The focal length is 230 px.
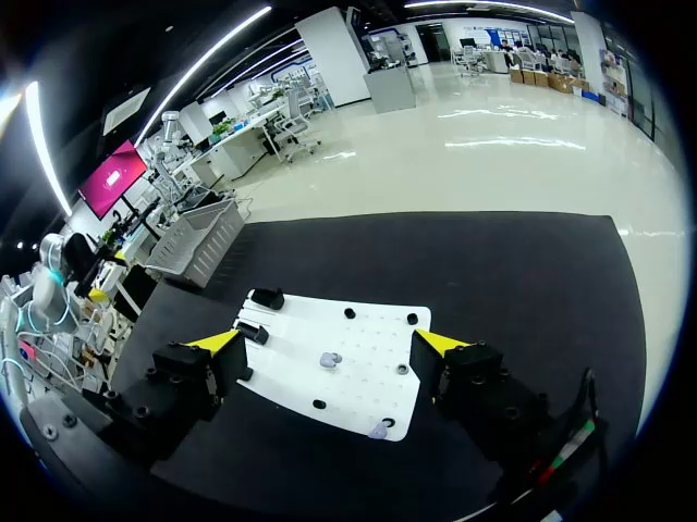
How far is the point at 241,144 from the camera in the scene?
3464mm

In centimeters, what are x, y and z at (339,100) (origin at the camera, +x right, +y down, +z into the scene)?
(8.7, -341.8, 430.6)

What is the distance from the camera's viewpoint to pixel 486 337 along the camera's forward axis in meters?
0.203

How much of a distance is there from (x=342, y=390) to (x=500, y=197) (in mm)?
1658

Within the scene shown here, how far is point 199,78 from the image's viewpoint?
3.587 m

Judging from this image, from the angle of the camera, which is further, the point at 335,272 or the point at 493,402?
the point at 335,272

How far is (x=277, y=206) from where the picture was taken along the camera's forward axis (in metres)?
2.337

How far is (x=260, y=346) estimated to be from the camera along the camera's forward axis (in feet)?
1.000

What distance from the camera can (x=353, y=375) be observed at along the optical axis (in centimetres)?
23.3

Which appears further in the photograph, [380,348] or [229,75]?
[229,75]

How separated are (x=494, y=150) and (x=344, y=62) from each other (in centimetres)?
381.4

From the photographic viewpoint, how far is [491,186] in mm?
1379

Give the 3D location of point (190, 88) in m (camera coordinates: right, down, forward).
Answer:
(-3.620, -4.134, 3.743)

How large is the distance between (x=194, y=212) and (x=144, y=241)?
68.32 inches

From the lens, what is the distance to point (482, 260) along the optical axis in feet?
0.874

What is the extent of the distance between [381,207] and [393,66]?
2944 millimetres

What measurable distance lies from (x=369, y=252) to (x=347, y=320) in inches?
4.61

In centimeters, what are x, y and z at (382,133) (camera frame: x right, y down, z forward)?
(62.1, -158.5, 268.1)

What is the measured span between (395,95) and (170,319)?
3986 mm

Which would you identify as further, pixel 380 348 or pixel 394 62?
pixel 394 62

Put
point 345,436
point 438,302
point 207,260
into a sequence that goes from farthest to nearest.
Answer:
point 207,260, point 438,302, point 345,436

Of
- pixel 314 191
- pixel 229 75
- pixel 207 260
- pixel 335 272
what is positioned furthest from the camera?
pixel 229 75

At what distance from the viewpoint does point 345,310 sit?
284mm
